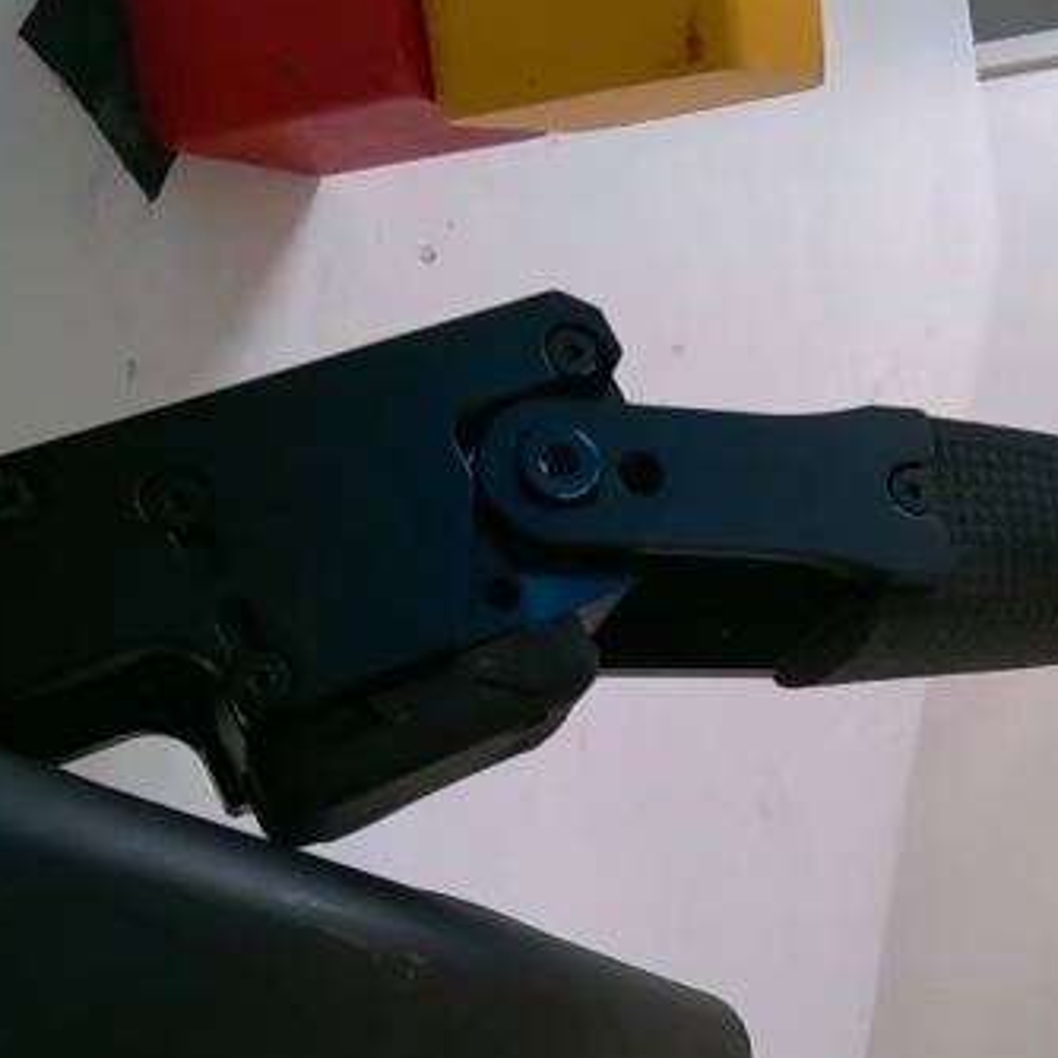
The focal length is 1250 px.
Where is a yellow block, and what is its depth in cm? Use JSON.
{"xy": [552, 33], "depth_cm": 16.6}
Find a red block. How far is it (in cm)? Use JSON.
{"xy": [280, 49], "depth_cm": 17.6}
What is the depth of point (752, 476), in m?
0.094
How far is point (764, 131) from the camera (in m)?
0.454
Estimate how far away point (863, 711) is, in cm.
59.9
